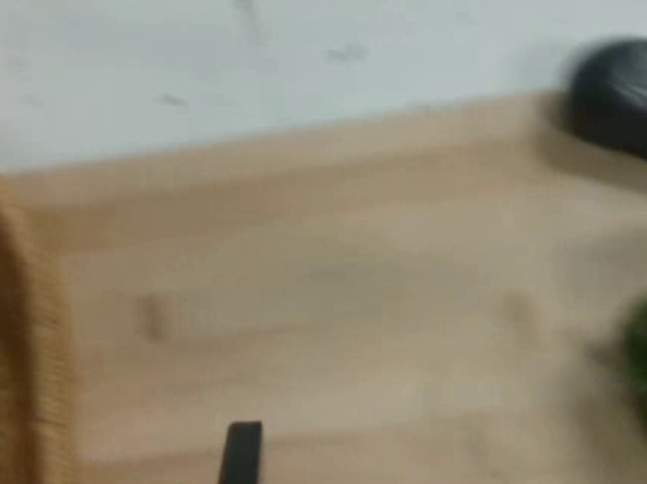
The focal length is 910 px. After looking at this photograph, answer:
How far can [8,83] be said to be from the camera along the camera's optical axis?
45.0 cm

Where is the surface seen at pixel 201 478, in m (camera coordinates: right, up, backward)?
(-0.050, -0.097, -0.368)

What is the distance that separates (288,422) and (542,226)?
137mm

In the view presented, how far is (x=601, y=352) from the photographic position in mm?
372

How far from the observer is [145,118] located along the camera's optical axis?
17.10 inches

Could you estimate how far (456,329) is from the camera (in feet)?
1.250

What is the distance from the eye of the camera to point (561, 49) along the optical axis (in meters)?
0.428

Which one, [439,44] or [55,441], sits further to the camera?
[439,44]

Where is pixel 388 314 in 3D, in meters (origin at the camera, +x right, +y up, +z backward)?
(0.028, -0.031, -0.386)

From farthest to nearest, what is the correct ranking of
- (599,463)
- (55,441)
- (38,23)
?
(38,23), (599,463), (55,441)

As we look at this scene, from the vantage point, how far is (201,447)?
0.373m

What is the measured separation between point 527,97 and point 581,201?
5.6 centimetres

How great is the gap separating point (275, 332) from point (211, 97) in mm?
122

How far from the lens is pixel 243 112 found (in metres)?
0.431

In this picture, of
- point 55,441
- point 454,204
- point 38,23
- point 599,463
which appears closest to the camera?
point 55,441

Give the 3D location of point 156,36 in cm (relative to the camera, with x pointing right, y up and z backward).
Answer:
(-8.2, 10.0, -45.2)

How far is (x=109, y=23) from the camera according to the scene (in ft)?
1.501

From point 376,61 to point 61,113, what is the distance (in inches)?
6.00

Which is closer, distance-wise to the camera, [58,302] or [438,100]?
[58,302]

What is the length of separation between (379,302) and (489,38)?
0.458ft

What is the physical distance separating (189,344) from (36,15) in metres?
0.194

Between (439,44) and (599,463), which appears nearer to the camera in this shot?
(599,463)

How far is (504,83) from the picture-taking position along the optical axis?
1.387 feet
